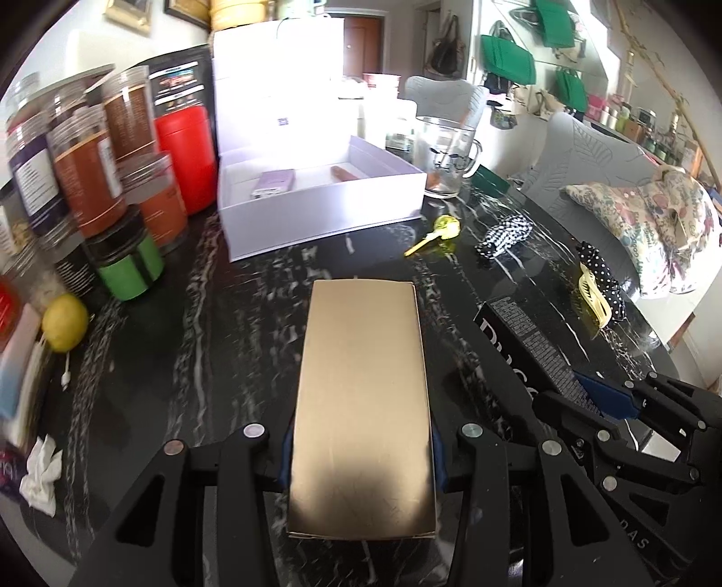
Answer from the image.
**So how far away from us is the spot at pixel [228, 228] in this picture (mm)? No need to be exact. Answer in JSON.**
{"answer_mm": 230}

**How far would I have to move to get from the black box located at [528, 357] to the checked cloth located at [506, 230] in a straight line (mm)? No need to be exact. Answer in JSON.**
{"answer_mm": 192}

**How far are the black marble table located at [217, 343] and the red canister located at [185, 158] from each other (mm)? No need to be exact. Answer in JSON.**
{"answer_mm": 259}

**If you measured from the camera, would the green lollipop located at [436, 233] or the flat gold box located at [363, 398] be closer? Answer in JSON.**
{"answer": "flat gold box"}

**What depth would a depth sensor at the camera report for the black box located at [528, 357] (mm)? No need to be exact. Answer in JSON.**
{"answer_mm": 130}

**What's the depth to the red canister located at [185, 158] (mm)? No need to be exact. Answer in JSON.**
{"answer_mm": 267}

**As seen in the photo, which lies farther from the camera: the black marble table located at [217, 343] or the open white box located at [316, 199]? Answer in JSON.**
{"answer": "open white box"}

